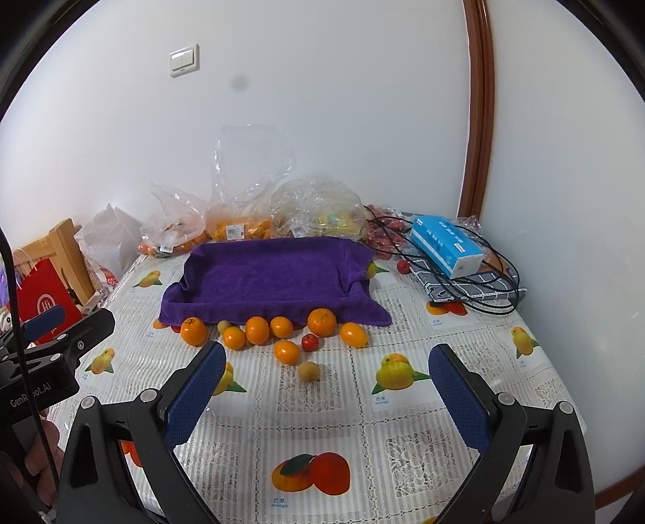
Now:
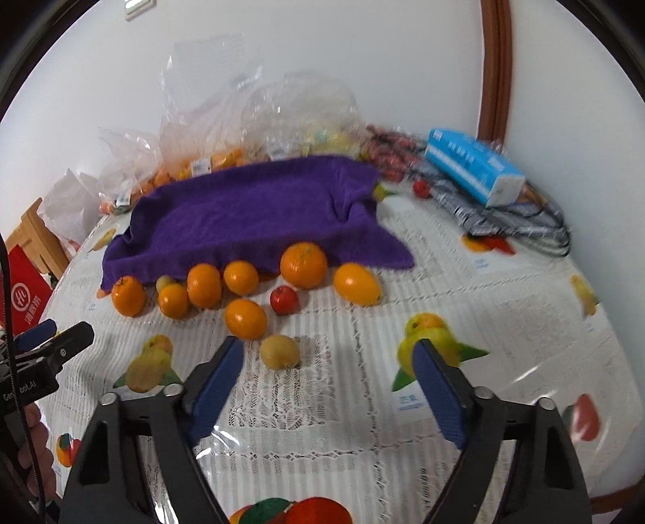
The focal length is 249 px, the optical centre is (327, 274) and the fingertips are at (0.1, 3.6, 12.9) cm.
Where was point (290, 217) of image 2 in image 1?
[310, 286]
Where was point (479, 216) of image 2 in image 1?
[442, 288]
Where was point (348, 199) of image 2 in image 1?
[350, 279]
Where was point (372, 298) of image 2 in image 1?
[362, 343]
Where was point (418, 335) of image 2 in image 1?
[389, 366]
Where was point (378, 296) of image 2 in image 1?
[366, 342]
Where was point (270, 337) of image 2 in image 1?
[302, 364]
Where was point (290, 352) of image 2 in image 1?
[316, 372]
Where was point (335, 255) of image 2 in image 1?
[341, 317]
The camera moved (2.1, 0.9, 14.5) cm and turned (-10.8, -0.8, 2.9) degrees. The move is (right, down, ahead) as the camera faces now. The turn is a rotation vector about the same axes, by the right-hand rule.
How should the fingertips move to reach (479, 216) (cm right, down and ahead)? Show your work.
In image 1: (442, 288)
Lens distortion: too large to triangulate
Depth ~ 26.4 cm
Right of the camera ~ 19.2 cm
Down from the camera ~ -7.3 cm
Offset = (right, down, depth) - fingertips = (19.2, -7.3, 26.4) - (0.1, 3.6, 12.9) = (19.1, -10.9, 13.5) cm
Between the fingers? no
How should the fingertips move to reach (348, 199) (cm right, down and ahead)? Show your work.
In image 1: (350, 279)
Lens distortion: too large to triangulate
Depth ~ 26.2 cm
Right of the camera ~ 2.3 cm
Down from the camera ~ -8.2 cm
Offset = (right, down, depth) - fingertips = (2.3, -8.2, 26.2) - (0.1, 3.6, 12.9) = (2.2, -11.8, 13.3) cm
Between the fingers? no
